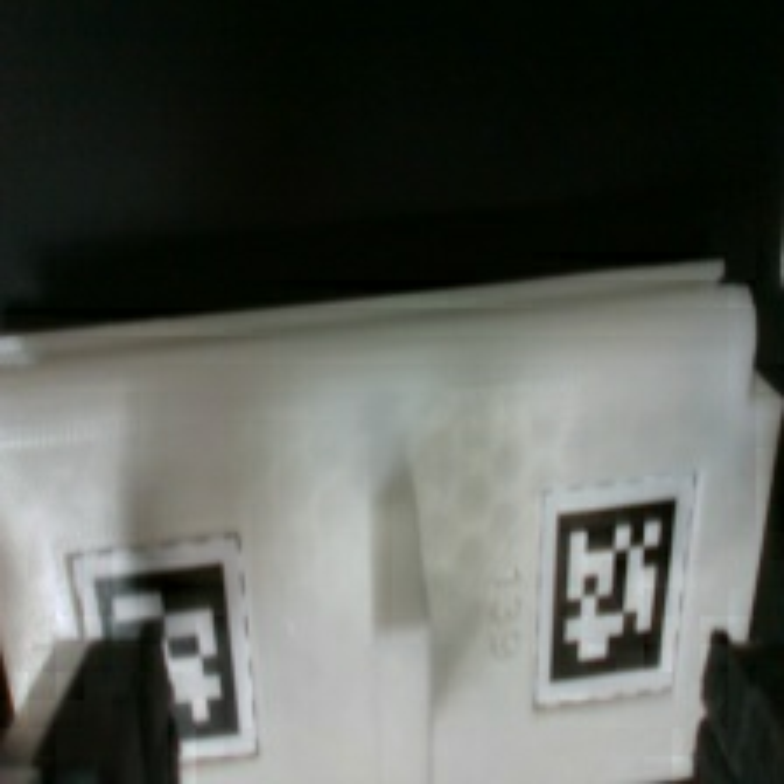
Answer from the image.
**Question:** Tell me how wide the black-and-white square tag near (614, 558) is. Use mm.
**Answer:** About 23 millimeters across.

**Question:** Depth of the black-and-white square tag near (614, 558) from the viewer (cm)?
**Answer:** Its depth is about 9.1 centimeters.

